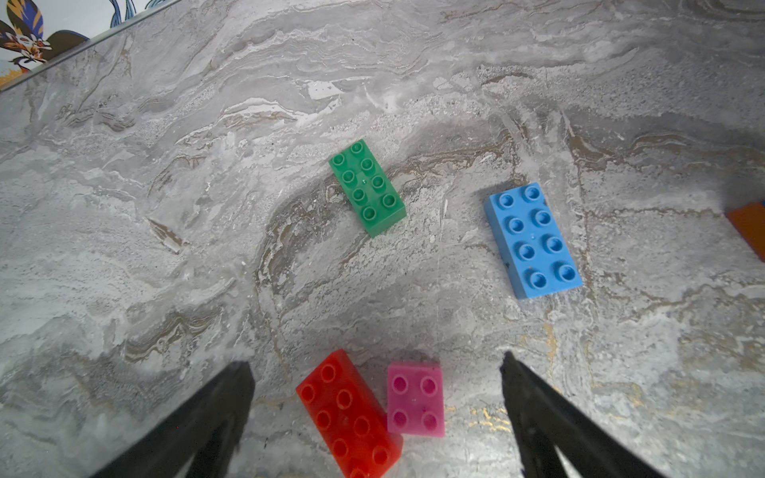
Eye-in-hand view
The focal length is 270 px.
Query: from the fingertips, is the green brick @ x=375, y=200 under 5.3 cm away
Answer yes or no.
Result: No
Query: How far off is the pink lego brick @ x=415, y=381 from the fingertips in each gripper direction? Use a full sentence.
Result: Measured from the fingertips in the gripper frame, the pink lego brick @ x=415, y=381 lies 2.2 cm right, 5.6 cm down and 3.7 cm forward.
Query: How far apart are the jaw tips and the light blue brick @ x=540, y=266? Reply in plain English.
Result: Straight-line range from the fingertips to the light blue brick @ x=540, y=266: 12.1 cm.
